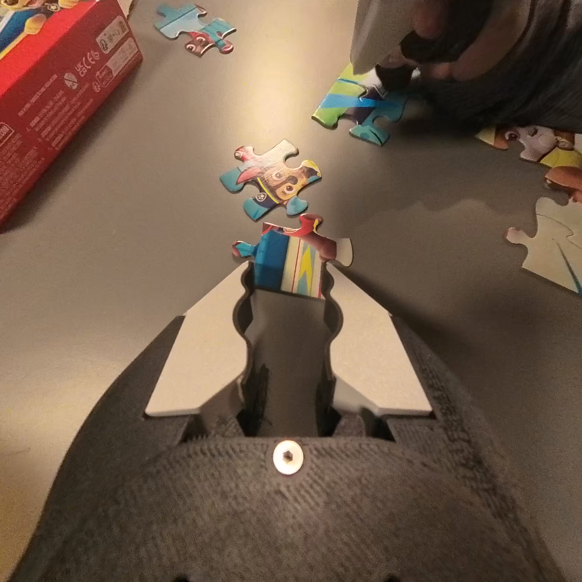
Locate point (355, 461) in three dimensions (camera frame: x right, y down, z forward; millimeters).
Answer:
(13, 35, 49)

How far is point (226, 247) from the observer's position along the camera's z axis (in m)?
0.16

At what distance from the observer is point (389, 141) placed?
18.4cm

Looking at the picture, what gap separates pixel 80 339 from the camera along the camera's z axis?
13.9 centimetres

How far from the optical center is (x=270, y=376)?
0.14 m

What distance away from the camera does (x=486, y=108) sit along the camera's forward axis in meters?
0.18

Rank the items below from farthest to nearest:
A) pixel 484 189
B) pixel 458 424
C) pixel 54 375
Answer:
pixel 484 189 > pixel 54 375 > pixel 458 424

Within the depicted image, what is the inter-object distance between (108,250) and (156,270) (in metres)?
0.04

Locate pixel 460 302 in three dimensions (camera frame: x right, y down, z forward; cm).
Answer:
(10.4, 0.7, 15.0)

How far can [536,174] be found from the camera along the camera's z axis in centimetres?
17.7

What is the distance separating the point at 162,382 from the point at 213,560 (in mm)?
43

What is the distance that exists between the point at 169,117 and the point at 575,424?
1.064 feet

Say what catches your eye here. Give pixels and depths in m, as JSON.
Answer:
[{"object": "grey table", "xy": [126, 252], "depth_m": 0.155}, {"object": "red puzzle box", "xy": [63, 94], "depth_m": 0.162}, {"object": "partly assembled puzzle", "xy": [551, 252], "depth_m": 0.160}]

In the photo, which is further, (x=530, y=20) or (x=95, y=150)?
(x=95, y=150)

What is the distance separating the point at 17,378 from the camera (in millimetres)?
133

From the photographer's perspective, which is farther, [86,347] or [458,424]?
[86,347]

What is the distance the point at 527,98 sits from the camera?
0.17 meters

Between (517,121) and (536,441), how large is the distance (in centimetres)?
22.3
